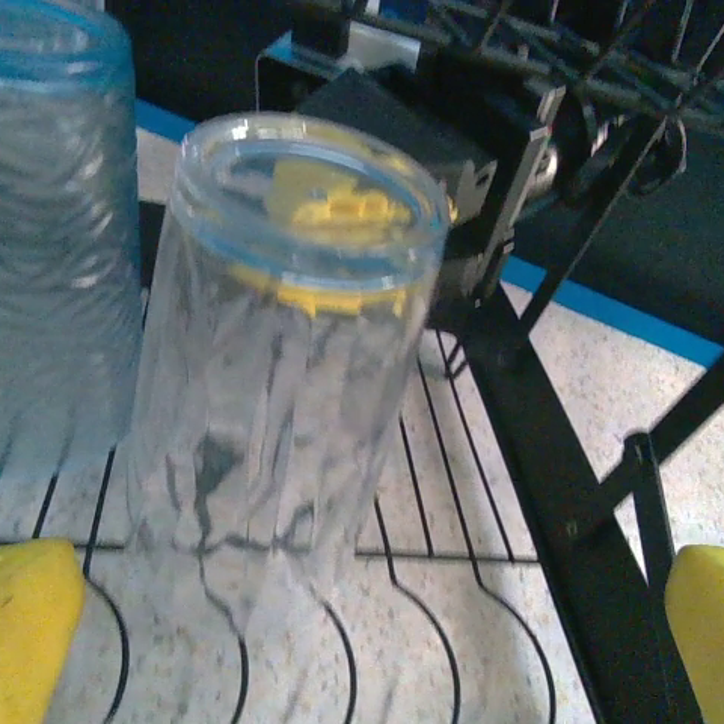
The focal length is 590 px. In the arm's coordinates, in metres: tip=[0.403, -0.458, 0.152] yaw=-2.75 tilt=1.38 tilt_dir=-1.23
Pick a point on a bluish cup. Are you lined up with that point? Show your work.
Bluish cup: pixel (9, 257)
Spot straight below the gripper: below the image
Offset right in the image ~ -0.101 m
Offset up in the image ~ 0.094 m
Image right, in the arm's axes = (cos(yaw), sin(yaw)) = (cos(-2.75), sin(-2.75)) = (-0.924, -0.382)
Image up, in the arm's axes = (-sin(yaw), cos(yaw)) = (0.382, -0.924)
Move = offset right * image right + offset up * image up = -0.101 * (-0.924, -0.382) + 0.094 * (0.382, -0.924) = (0.129, -0.048) m
New position = tip + move = (0.403, -0.458) + (0.129, -0.048) = (0.532, -0.506) m
Length of the move = sqrt(0.129**2 + (-0.048)**2) = 0.138 m
Lined up (within 0.02 m)? 0.138 >= 0.02, so no
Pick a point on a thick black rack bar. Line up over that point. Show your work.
Thick black rack bar: pixel (545, 453)
Spot straight below the gripper: below the image
Offset right in the image ~ 0.091 m
Offset up in the image ~ 0.111 m
Image right, in the arm's axes = (cos(yaw), sin(yaw)) = (cos(-2.75), sin(-2.75)) = (-0.924, -0.382)
Image up, in the arm's axes = (-sin(yaw), cos(yaw)) = (0.382, -0.924)
Move = offset right * image right + offset up * image up = 0.091 * (-0.924, -0.382) + 0.111 * (0.382, -0.924) = (-0.042, -0.137) m
New position = tip + move = (0.403, -0.458) + (-0.042, -0.137) = (0.361, -0.595) m
Length of the move = sqrt((-0.042)**2 + (-0.137)**2) = 0.143 m
Lined up before the move (within 0.02 m)? 0.143 >= 0.02, so no
